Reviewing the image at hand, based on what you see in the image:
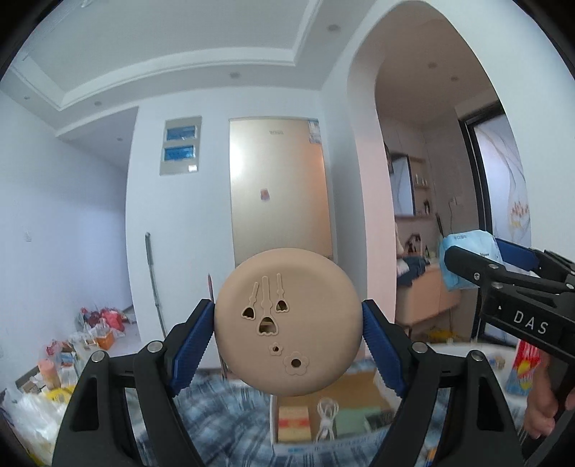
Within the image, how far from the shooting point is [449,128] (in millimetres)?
1571

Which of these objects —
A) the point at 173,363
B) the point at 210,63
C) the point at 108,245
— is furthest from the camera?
the point at 108,245

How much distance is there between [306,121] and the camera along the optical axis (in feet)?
3.811

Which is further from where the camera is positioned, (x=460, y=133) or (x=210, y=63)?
(x=460, y=133)

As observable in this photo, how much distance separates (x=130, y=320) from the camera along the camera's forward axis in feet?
8.359

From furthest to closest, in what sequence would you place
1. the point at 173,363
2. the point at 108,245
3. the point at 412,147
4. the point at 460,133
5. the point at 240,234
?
the point at 108,245
the point at 412,147
the point at 460,133
the point at 240,234
the point at 173,363

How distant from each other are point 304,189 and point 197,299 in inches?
43.82

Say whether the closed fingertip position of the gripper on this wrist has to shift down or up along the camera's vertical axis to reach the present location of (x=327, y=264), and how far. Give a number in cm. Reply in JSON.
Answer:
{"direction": "up", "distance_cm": 2.3}

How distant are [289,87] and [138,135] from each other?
143.5 centimetres

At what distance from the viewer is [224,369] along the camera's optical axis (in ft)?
4.148

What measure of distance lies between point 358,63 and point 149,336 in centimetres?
264.1

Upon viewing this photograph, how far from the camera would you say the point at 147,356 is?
0.061m

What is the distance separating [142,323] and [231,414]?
1.578m

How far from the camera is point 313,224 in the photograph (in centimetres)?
116.8

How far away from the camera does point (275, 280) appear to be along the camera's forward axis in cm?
10.6

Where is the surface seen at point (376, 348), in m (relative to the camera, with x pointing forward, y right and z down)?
(0.084, 0.039, 0.047)

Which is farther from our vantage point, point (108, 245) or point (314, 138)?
point (108, 245)

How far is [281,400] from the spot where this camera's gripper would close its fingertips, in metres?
0.399

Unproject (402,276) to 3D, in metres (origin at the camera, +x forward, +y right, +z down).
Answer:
(1.363, 0.791, 0.231)

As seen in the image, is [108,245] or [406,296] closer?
[406,296]

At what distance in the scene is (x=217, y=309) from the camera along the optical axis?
0.105m

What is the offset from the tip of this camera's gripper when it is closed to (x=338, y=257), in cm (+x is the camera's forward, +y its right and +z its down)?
(160.2, 41.1, 8.2)

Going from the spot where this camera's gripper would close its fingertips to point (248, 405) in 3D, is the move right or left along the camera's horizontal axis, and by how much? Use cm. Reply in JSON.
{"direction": "left", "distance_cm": 8.4}

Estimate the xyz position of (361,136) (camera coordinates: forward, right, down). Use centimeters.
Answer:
(131.2, 50.0, -71.7)

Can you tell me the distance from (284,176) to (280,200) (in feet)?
0.437

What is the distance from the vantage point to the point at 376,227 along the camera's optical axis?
1324 millimetres

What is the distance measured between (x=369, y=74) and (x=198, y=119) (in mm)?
1401
